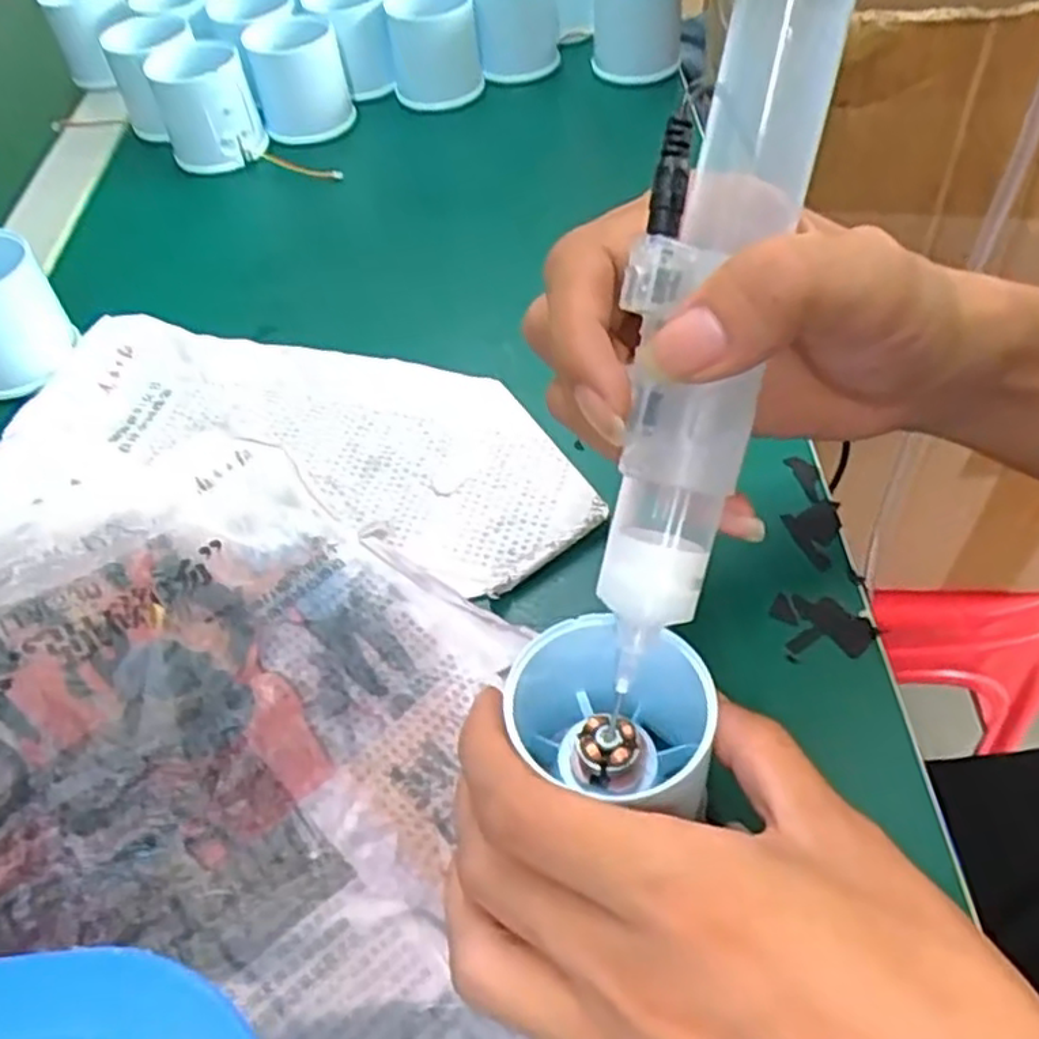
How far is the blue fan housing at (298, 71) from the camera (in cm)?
49.6
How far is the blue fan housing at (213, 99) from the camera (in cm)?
48.5
